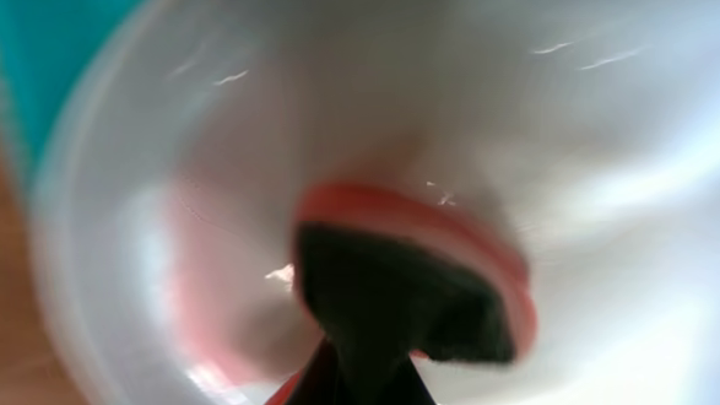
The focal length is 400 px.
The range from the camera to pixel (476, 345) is 98 mm.
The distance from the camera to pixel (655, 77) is 66 mm.
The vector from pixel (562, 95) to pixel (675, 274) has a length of 46 mm.
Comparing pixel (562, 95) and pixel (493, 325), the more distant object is pixel (493, 325).
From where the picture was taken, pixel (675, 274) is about 81 mm away.
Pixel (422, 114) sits 78 mm from the camera.
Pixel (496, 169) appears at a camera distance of 81 mm.
